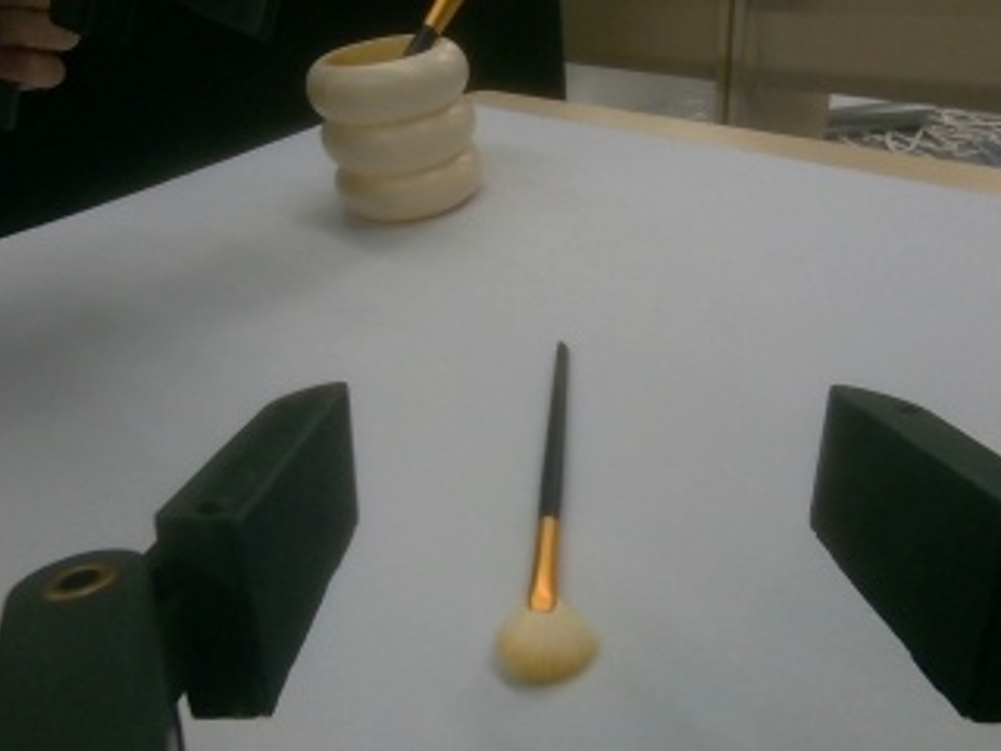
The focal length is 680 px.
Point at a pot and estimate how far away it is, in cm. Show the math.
Pixel: (395, 129)
Edges: (322, 138), (475, 119)
Size in the image = √((475 - 322)² + (138 - 119)²) = 154 px
Physical size ≈ 9.9 cm
Distance = focal length · physical size / size in the image = 680 · 9.9 / 154 = 43.7 cm
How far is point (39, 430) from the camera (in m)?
0.32
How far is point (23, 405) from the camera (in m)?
0.34
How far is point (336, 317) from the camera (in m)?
0.37
